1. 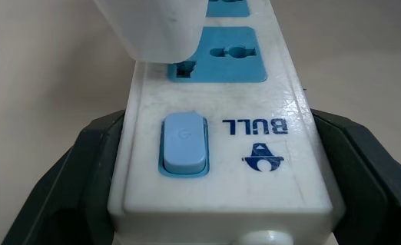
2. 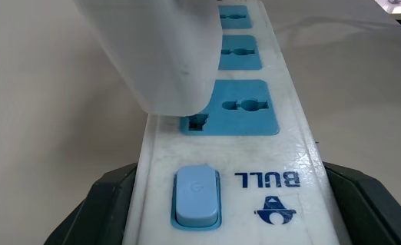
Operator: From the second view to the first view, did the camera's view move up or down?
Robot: Down
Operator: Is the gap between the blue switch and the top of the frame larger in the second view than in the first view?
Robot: Yes
